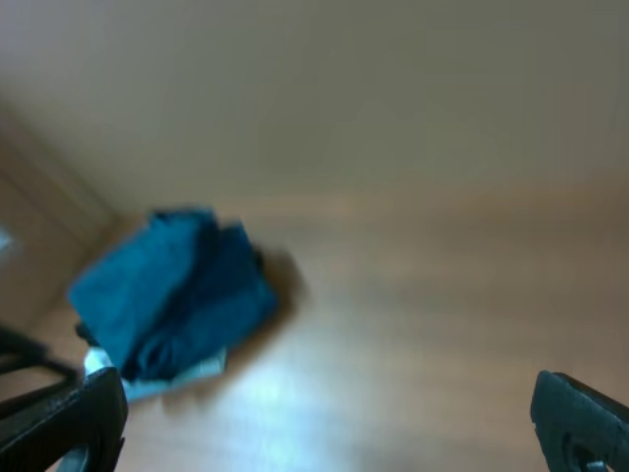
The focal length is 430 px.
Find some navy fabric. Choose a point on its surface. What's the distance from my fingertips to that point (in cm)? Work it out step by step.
Where the fingertips would meet: pixel (337, 390), depth ~ 9.5 cm
Navy fabric: pixel (174, 296), depth ~ 58.8 cm
Forward = object depth - fingertip depth = 58.8 - 9.5 = 49.3 cm
Right of the fingertips ~ -22.6 cm
Down from the fingertips ~ 5.2 cm
Total distance = sqrt(forward**2 + right**2 + down**2) = sqrt(49.3**2 + (-22.6)**2 + 5.2**2) = 54.5 cm
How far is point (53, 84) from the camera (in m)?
0.770
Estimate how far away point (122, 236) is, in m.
0.987
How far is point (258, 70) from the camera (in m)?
0.623
